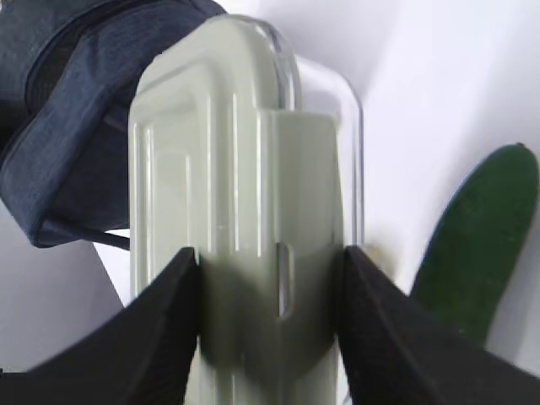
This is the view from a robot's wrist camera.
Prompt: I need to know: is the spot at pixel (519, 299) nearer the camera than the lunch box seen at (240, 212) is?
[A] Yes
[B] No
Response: B

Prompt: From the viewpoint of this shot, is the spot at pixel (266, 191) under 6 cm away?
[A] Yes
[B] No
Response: B

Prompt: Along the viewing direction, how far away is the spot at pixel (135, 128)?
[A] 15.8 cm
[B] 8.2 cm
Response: A

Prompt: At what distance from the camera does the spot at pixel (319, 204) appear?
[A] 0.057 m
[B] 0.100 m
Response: B

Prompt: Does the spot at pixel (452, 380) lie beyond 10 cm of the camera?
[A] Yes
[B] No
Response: B

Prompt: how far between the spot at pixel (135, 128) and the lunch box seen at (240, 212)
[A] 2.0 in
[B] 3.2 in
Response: B

